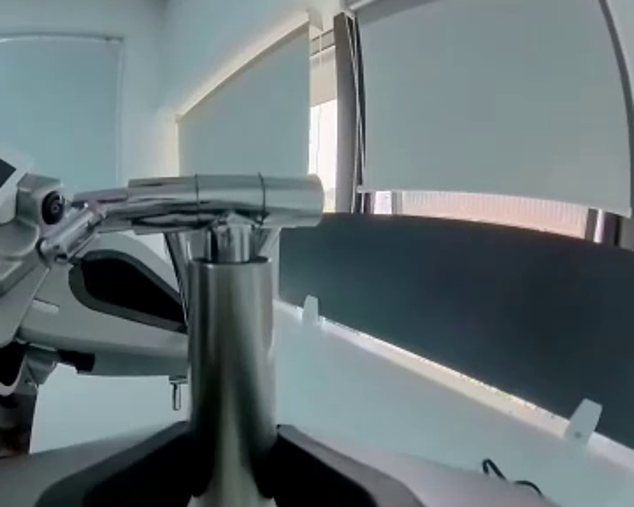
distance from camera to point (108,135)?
137.0 cm.
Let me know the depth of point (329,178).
95.4 cm.
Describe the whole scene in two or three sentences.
A shiny metal post with a horizontal cylinder on top stands in the foreground, with grey and black mechanical parts to its left. Behind it, a dark panel is clipped along the edge of a white surface. Pale blinds cover most of the windows, with daylight showing through the gaps.
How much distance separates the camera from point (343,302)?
58.9 cm.
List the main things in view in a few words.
Metal post, robotic equipment, dark panel, white surface, window blinds, black cable
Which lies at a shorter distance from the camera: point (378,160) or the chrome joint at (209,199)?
The chrome joint at (209,199).
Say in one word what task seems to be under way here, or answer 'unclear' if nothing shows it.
Unclear
